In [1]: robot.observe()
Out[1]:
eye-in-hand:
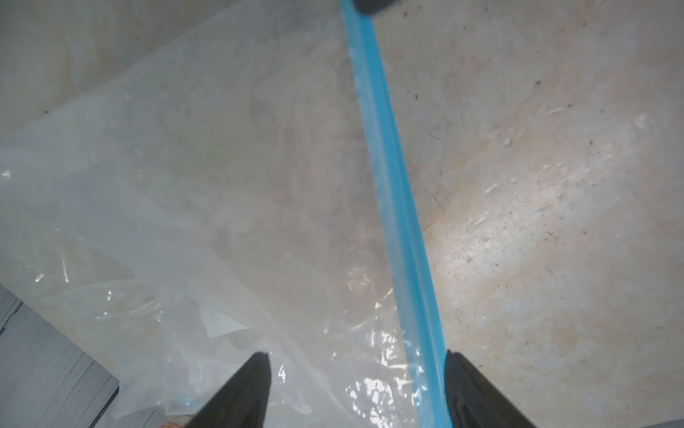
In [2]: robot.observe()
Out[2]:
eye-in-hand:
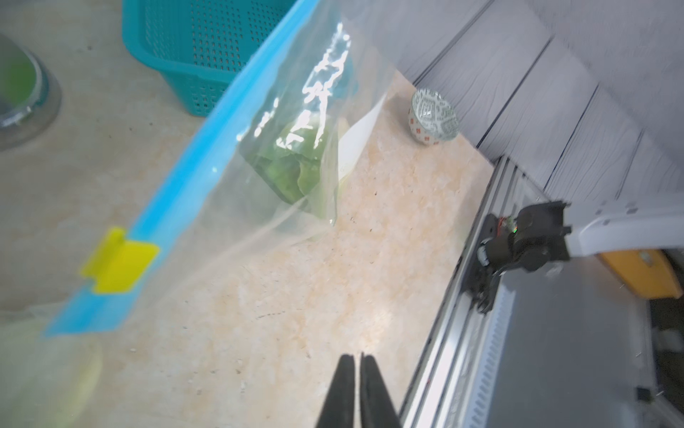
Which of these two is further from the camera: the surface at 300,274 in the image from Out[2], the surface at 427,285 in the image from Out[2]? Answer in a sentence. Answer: Comparing how far the surface at 300,274 in the image from Out[2] and the surface at 427,285 in the image from Out[2] are from the camera, the farther is the surface at 427,285 in the image from Out[2].
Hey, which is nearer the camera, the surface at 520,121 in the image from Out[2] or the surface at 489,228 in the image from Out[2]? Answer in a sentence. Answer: When the surface at 520,121 in the image from Out[2] and the surface at 489,228 in the image from Out[2] are compared by distance to the camera, the closer is the surface at 489,228 in the image from Out[2].
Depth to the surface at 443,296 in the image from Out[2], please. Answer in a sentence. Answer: The surface at 443,296 in the image from Out[2] appears at a camera distance of 40.6 centimetres.
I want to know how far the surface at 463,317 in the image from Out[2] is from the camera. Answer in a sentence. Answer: The range from the camera to the surface at 463,317 in the image from Out[2] is 40.7 centimetres.
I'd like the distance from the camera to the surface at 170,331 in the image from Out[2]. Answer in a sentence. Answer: Relative to the camera, the surface at 170,331 in the image from Out[2] sits at a depth of 25.1 centimetres.
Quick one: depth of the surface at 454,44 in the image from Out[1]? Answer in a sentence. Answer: The photo places the surface at 454,44 in the image from Out[1] at a depth of 10.0 centimetres.
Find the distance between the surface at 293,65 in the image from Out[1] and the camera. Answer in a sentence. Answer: The photo places the surface at 293,65 in the image from Out[1] at a depth of 12.1 centimetres.
